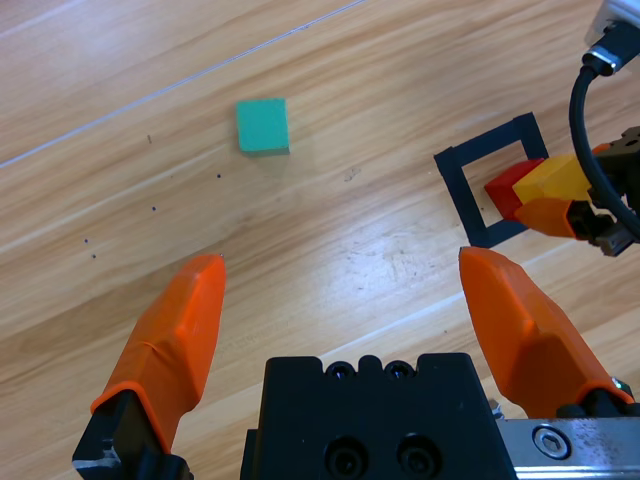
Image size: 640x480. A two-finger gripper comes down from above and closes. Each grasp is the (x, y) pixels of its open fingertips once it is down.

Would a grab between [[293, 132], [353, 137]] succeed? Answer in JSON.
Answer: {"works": false, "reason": "finger_hits_object"}

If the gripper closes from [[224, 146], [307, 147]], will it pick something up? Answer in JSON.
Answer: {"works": true}

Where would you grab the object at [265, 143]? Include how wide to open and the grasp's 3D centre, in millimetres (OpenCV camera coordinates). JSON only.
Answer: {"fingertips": [[230, 134], [300, 131]], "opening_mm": 62, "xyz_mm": [-47, -98, 349]}

